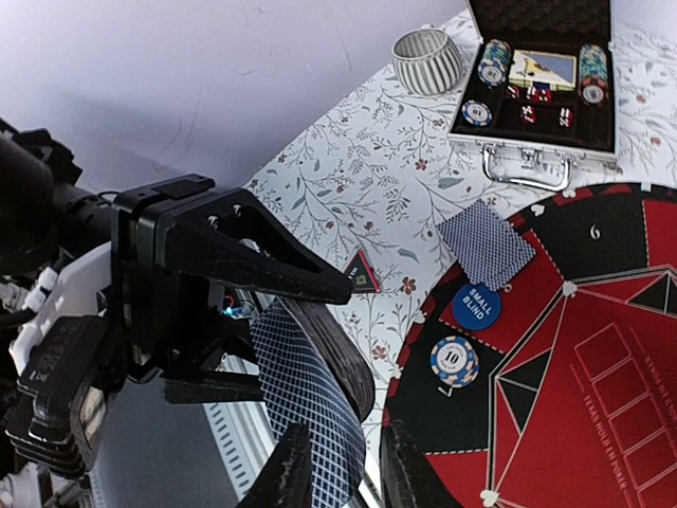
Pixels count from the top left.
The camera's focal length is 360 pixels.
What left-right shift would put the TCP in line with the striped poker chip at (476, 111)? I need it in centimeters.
right by 17.4 cm

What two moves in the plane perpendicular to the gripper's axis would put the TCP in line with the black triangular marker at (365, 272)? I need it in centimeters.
right by 2.9 cm / down by 11.0 cm

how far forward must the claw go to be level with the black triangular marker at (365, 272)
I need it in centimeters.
30.0 cm

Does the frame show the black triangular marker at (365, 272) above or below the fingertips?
above

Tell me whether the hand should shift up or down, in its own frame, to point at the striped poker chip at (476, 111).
up

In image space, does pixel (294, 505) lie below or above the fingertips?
below

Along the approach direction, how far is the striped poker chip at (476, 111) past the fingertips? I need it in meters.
0.386 m

